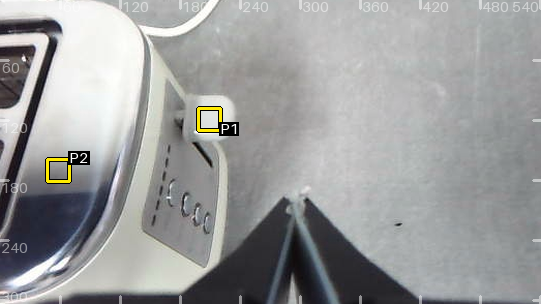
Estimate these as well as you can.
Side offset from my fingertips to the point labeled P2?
Left 105mm.
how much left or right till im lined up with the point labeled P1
Left 52mm.
